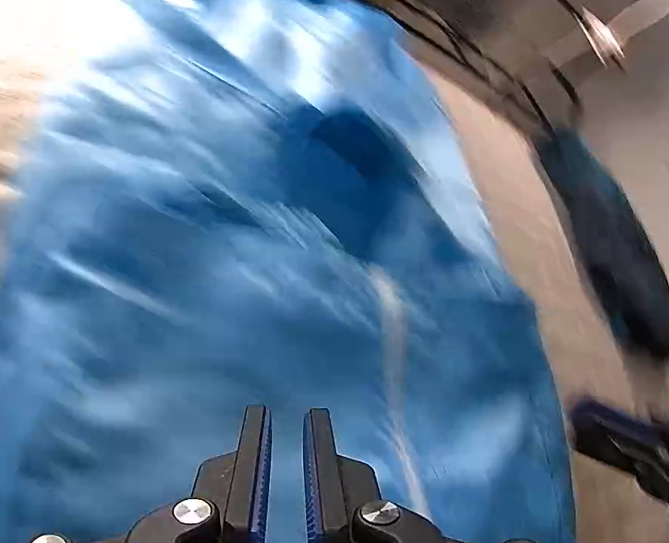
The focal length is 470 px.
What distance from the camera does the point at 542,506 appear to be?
21.5cm

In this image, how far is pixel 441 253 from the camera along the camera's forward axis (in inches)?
10.91

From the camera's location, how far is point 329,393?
19.2 cm

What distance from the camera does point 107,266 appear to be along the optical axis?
0.17 metres

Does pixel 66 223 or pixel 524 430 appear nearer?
pixel 66 223

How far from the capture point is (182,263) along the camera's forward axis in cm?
18.5

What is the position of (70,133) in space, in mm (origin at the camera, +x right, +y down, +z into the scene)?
(-128, -72, 199)

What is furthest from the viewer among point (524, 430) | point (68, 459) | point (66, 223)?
point (524, 430)

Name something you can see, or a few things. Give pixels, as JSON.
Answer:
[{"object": "large bright blue garment", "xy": [253, 249]}]

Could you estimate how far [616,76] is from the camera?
1.44m

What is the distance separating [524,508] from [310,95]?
30.1 cm

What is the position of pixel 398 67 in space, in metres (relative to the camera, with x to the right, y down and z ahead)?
(0.069, -0.208, 0.443)

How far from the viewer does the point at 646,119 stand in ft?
4.30

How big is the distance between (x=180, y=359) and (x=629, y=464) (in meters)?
0.28

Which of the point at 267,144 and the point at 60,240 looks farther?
the point at 267,144

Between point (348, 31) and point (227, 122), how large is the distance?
23.0 centimetres

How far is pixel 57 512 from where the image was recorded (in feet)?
0.38
